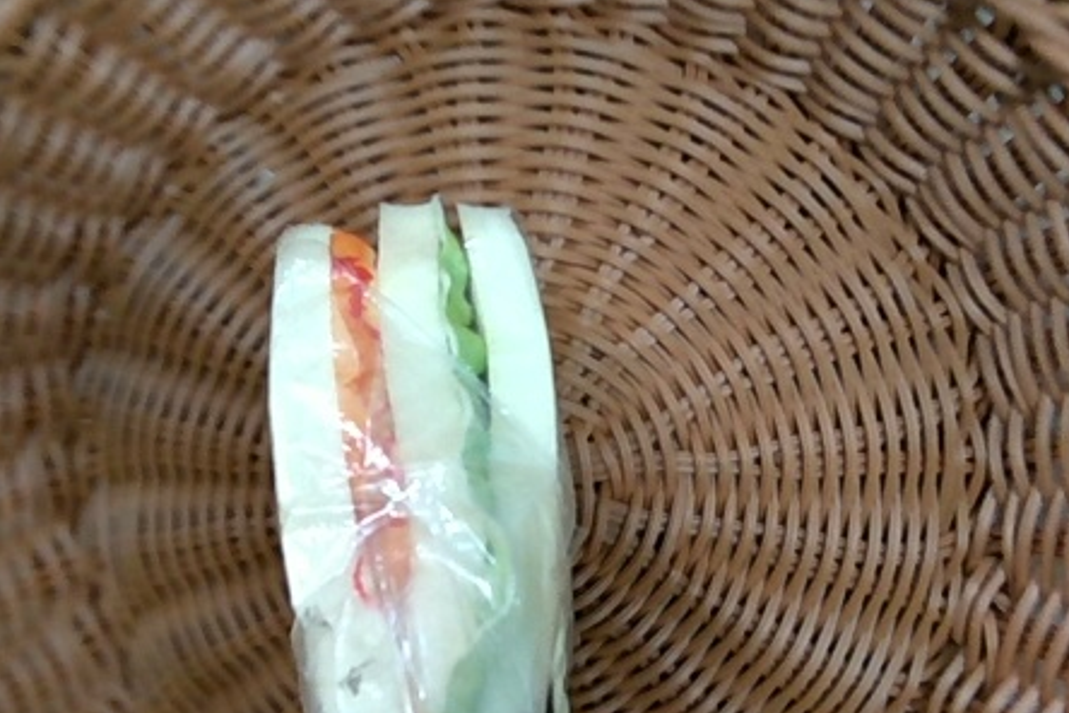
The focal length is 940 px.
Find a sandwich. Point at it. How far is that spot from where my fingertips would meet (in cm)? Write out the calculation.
Where the fingertips would meet: at (434, 667), depth ≈ 16.3 cm
Sandwich: at (412, 379), depth ≈ 14.5 cm
Forward = object depth - fingertip depth = 14.5 - 16.3 = -1.8 cm
Right of the fingertips ≈ -0.2 cm
Down from the fingertips ≈ -5.1 cm
Total distance = sqrt(forward^2 + right^2 + down^2) = sqrt((-1.8)^2 + (-0.2)^2 + (-5.1)^2) = 5.4 cm
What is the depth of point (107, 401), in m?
0.230
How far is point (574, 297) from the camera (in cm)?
21.9
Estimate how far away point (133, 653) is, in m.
0.234
